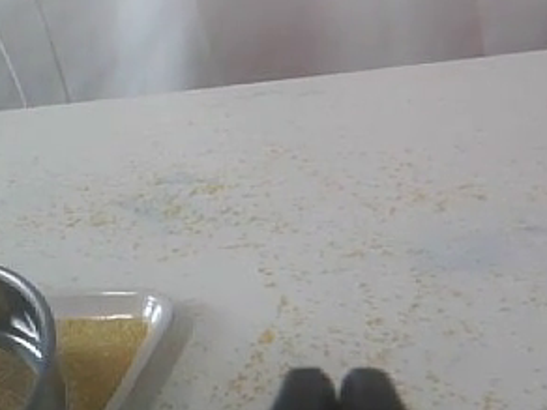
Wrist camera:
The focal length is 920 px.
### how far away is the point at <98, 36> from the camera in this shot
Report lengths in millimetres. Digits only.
843

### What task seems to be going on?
handling or cleaning up yellowish granules

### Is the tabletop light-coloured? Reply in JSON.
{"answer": "yes"}

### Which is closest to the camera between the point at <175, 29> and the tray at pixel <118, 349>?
tray at pixel <118, 349>

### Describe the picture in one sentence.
Yellowish-brown granules are scattered over a white tabletop, with a shallow tray of similar granules and a round metal container at the lower left and two dark gripper tips at the bottom edge.

